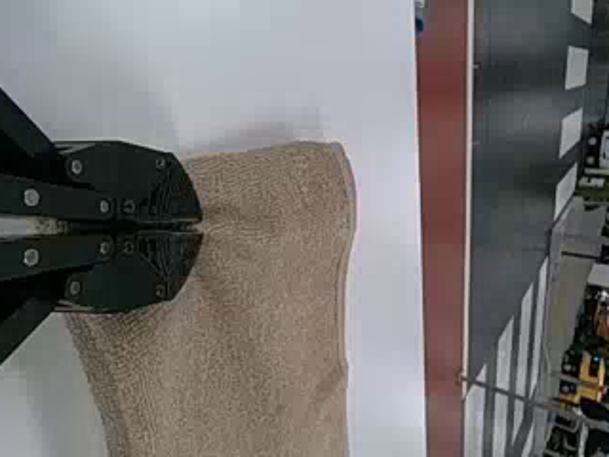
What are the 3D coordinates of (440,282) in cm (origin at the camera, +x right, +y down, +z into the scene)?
(94.5, 37.6, 279.0)

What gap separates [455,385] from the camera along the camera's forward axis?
328.8 cm

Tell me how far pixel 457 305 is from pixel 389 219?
9.717ft

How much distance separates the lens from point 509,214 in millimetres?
3821

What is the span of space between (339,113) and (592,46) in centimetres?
860.0

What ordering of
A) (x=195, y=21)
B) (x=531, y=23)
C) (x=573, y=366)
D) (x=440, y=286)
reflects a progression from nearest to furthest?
(x=195, y=21) < (x=440, y=286) < (x=531, y=23) < (x=573, y=366)

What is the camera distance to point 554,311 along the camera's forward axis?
649.5 cm

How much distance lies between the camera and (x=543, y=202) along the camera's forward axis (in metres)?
5.025

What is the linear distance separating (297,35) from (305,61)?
0.017 meters

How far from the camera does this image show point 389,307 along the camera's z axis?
40.6 centimetres

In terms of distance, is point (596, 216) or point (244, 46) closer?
point (244, 46)

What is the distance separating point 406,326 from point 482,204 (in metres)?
3.030

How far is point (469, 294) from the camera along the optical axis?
318.5 cm

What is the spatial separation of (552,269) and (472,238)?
3875 mm

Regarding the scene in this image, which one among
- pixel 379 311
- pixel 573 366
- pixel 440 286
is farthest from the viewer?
pixel 573 366

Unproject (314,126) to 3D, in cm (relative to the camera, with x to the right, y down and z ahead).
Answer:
(0.8, -7.2, 29.1)

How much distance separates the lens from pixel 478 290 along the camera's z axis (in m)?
3.374

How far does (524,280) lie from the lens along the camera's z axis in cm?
470.2

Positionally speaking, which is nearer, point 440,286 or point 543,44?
point 440,286

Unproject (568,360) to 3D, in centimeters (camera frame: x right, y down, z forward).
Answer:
(549.8, 276.5, 811.9)

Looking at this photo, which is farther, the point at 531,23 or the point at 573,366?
the point at 573,366

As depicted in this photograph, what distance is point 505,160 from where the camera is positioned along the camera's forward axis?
137.71 inches

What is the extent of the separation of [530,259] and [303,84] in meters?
5.331
